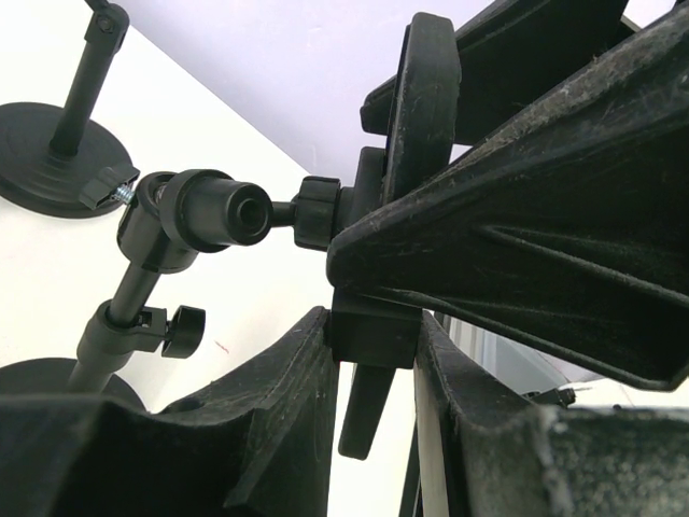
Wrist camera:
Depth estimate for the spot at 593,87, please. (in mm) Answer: It's roughly 80 mm from the lens.
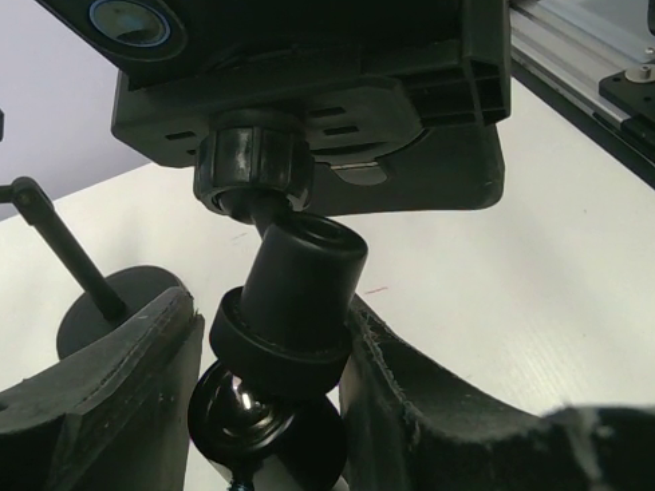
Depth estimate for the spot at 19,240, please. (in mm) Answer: It's roughly 597 mm from the lens.
